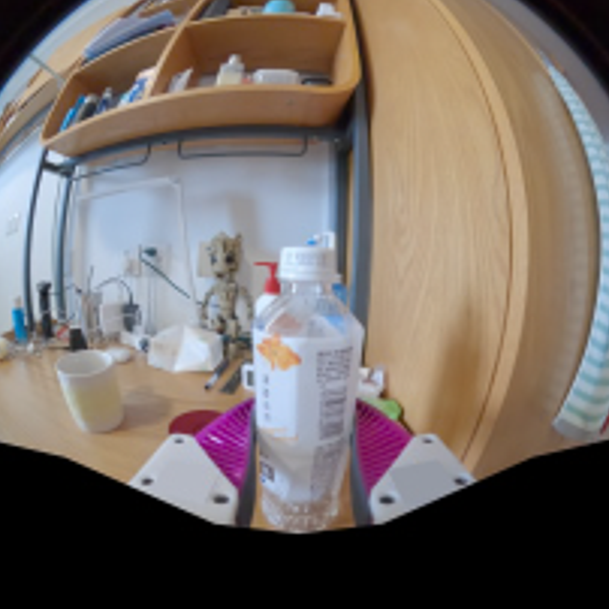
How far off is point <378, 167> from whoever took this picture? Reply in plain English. The camera is separated from point <378, 167> by 0.404 meters.
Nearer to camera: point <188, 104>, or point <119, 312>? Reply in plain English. In the comparison between point <188, 104> and point <119, 312>, the closer to the camera is point <188, 104>.
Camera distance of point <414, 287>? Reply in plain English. Point <414, 287> appears at a camera distance of 0.314 meters.
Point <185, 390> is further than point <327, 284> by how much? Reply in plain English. Point <185, 390> is more remote from the camera than point <327, 284> by 0.240 meters.
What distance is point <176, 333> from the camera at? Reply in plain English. The depth of point <176, 333> is 0.440 meters.
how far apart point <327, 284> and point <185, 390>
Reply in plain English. The distance of point <327, 284> from point <185, 390> is about 0.342 meters.
